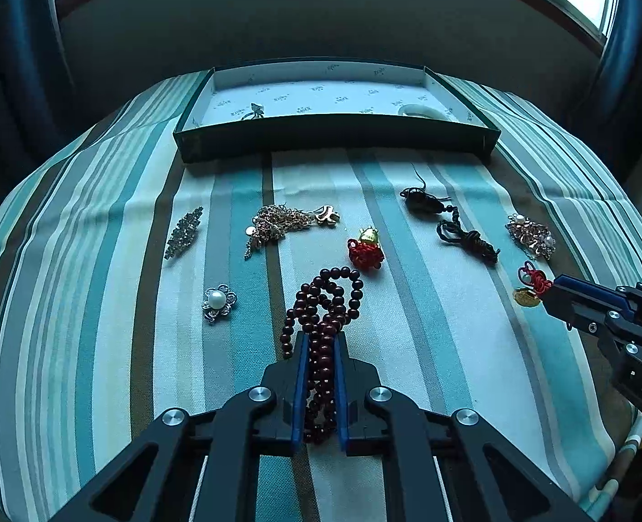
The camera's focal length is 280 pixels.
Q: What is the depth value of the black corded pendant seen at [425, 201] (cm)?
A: The depth is 19.4 cm.
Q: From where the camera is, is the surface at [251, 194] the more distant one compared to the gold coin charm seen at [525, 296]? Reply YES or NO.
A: YES.
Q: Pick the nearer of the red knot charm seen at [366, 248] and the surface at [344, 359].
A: It's the surface at [344, 359].
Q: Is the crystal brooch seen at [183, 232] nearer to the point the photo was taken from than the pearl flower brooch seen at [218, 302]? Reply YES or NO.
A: NO.
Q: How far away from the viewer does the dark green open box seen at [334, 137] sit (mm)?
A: The depth is 234 mm.
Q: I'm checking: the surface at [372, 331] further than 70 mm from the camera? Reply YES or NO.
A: YES.
